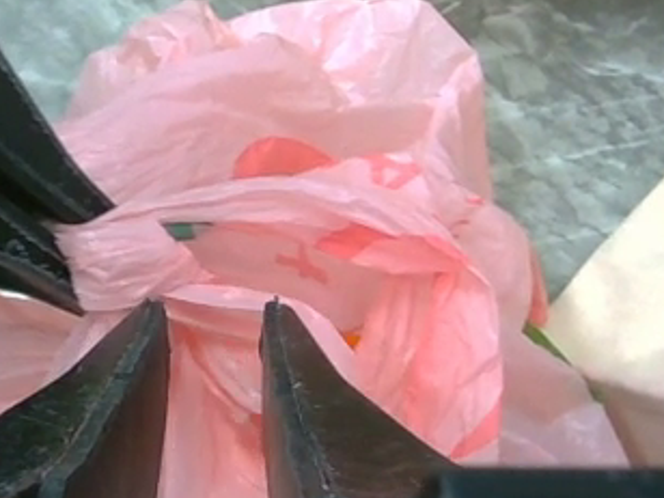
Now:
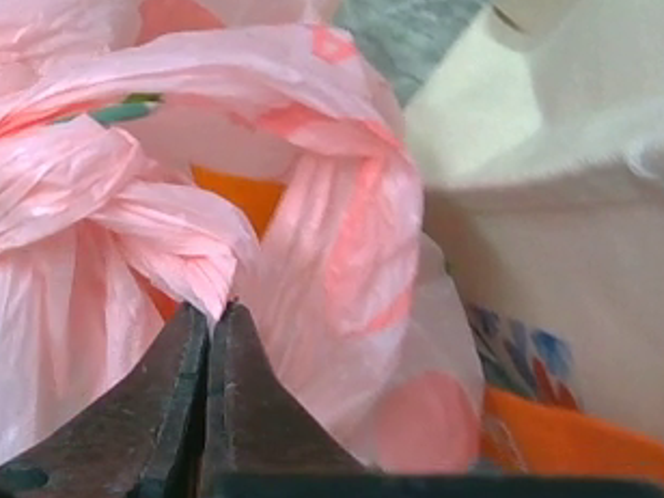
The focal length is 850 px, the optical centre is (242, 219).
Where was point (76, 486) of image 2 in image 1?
on the gripper
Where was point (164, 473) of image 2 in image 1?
on the gripper
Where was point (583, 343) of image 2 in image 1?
out of view
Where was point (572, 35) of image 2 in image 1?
out of view
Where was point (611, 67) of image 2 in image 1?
out of view
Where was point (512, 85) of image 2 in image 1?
out of view
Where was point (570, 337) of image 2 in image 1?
out of view
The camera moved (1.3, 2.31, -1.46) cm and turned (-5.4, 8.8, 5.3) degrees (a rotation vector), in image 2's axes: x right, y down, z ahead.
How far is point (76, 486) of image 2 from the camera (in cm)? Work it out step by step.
In image 1: it moves with the camera, so can't triangulate
Depth ≈ 7.3 cm
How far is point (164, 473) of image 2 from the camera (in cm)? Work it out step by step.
In image 1: it moves with the camera, so can't triangulate
Depth ≈ 7.7 cm
